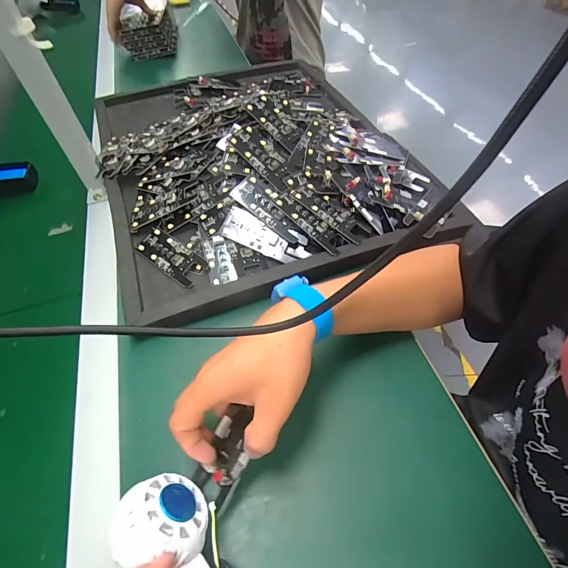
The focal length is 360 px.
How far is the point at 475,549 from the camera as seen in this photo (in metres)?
0.27

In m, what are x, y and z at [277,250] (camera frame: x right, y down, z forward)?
(-0.008, -0.040, 0.423)

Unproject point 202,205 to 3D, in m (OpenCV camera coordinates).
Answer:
(-0.103, -0.099, 0.458)

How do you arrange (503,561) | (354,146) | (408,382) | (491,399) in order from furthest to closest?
(354,146)
(491,399)
(408,382)
(503,561)

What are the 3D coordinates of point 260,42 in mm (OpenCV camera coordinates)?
(-58, -589, 882)

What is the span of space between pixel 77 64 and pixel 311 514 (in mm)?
1449

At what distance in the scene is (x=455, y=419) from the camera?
0.32 m

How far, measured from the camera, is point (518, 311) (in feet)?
1.11

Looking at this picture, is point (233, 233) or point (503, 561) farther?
point (233, 233)

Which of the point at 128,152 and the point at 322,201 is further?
the point at 128,152

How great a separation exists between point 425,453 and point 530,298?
6.57 inches

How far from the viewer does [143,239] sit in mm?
451

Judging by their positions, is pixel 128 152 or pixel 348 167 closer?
pixel 348 167

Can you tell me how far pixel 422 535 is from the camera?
0.28m

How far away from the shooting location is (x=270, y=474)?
0.30 m

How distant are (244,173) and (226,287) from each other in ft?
0.52

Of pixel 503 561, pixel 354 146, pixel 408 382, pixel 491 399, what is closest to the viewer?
pixel 503 561

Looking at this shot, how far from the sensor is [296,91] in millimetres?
677

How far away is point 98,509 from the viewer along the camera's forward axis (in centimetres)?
29.1

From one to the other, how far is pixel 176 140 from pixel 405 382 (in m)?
0.44

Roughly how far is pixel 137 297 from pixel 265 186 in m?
0.20

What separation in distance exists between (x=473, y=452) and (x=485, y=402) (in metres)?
0.14

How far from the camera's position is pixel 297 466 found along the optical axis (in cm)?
30.8
